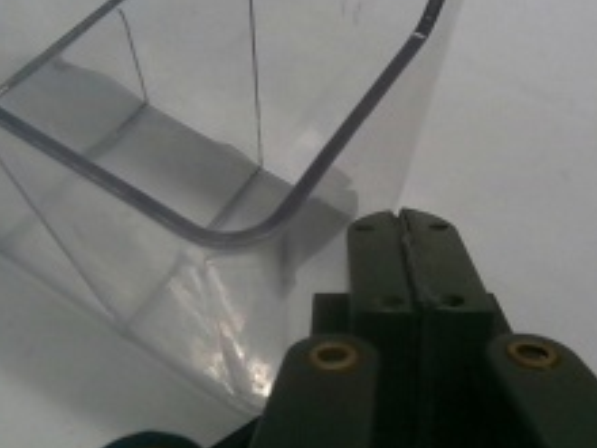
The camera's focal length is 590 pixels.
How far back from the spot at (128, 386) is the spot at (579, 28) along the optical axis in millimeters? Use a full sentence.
Relative to the camera, the spot at (579, 28) is deeper than the spot at (128, 386) by 64 mm.
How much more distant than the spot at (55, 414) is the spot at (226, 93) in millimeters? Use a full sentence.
The difference in camera distance, the spot at (226, 93) minus the spot at (55, 414), is 55 mm.
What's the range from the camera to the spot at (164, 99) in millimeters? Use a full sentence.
The photo places the spot at (164, 99) at a depth of 190 mm.
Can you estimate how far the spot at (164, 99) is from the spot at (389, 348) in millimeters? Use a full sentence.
Between the spot at (389, 348) and the spot at (164, 99), the distance is 136 mm.
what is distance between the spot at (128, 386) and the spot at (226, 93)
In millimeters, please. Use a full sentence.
The straight-line distance between the spot at (128, 386) and the spot at (226, 93) is 97 mm.
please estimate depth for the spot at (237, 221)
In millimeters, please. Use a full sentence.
The spot at (237, 221) has a depth from the camera of 164 mm.
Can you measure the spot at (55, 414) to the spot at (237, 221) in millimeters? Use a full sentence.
The spot at (237, 221) lies at a distance from the spot at (55, 414) of about 64 mm.
